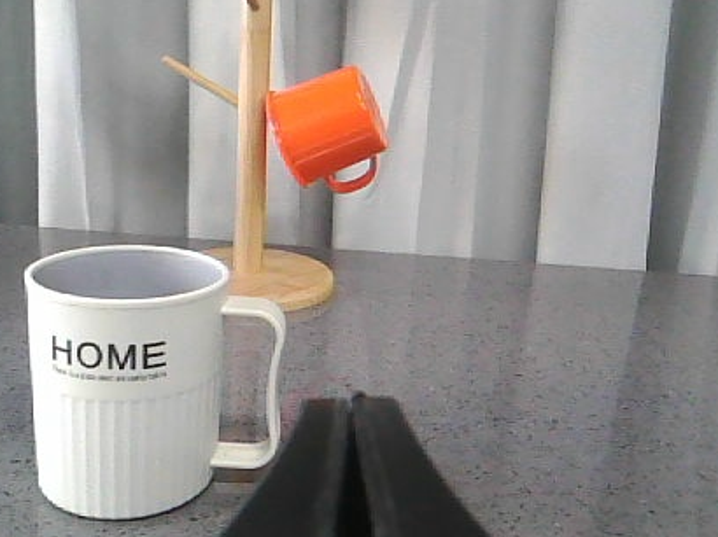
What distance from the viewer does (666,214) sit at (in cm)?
77.3

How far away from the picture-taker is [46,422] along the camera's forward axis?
34.9cm

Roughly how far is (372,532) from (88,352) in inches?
10.62

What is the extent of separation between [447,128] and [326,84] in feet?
0.545

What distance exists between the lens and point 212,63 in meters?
0.741

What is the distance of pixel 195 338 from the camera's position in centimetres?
34.4

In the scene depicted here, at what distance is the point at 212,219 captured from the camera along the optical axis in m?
0.786

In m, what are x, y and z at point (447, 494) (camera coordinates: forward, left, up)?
(0.088, -0.009, -0.023)

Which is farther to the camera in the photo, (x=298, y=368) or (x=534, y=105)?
(x=534, y=105)

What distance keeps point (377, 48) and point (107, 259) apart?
1.286 feet

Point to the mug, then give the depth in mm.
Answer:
(133, 380), 335 mm

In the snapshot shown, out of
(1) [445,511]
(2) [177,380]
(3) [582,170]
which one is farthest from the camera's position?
(3) [582,170]

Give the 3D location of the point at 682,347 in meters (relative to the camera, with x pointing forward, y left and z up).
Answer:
(0.594, -0.219, -0.053)

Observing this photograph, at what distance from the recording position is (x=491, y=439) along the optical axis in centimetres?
44.8

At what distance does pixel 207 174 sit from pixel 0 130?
20.0 cm

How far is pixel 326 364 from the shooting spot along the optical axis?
526mm

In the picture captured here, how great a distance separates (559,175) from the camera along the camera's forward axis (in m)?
0.747

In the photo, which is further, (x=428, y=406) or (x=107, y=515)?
(x=428, y=406)
